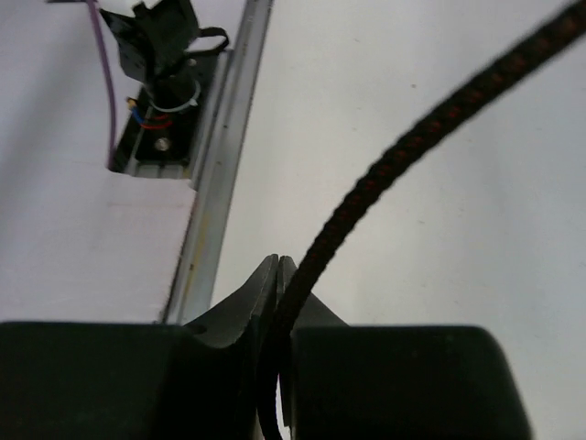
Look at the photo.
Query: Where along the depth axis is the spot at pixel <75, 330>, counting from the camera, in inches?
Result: 1.3 inches.
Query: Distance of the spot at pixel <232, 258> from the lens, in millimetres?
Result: It's about 367 millimetres away.
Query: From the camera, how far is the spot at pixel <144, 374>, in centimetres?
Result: Roughly 3.2 centimetres from the viewpoint.
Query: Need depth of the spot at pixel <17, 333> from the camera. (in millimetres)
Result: Somewhere near 34 millimetres.
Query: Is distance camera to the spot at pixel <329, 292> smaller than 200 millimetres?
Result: No
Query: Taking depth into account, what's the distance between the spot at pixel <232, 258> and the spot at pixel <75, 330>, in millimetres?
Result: I get 336 millimetres.
